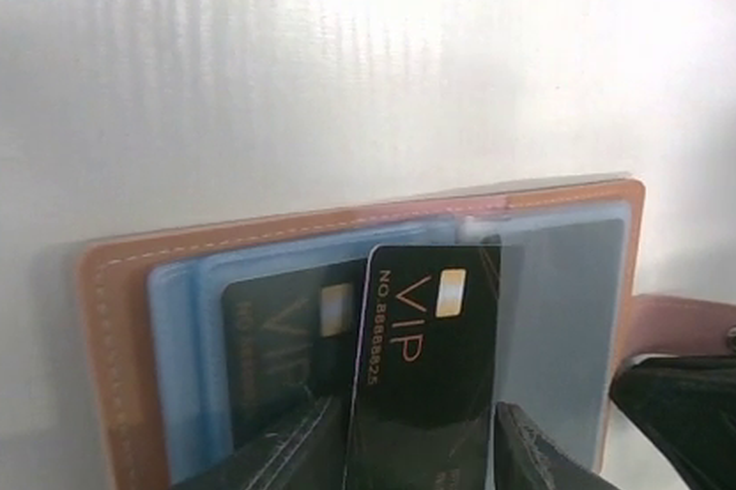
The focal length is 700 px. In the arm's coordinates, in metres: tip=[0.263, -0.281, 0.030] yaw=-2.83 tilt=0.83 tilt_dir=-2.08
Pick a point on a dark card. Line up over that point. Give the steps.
Dark card: at (423, 370)
Where the gripper would land: (387, 394)
Offset right in the picture ≈ 0.011 m
Offset up in the picture ≈ 0.003 m
Picture right, in the arm's axes = (cos(yaw), sin(yaw)) = (cos(-2.83), sin(-2.83)) = (-0.952, -0.307)
Picture up, in the arm's axes = (-sin(yaw), cos(yaw)) = (0.307, -0.952)
Move = offset right · picture right + offset up · picture up = 0.011 · (-0.952, -0.307) + 0.003 · (0.307, -0.952) = (-0.010, -0.006) m
Target = tip + move = (0.263, -0.281) + (-0.010, -0.006) = (0.253, -0.287) m
Distance to move = √((-0.010)² + (-0.006)²) = 0.012 m
Lined up already (within 0.02 m)? 0.012 < 0.02, so yes
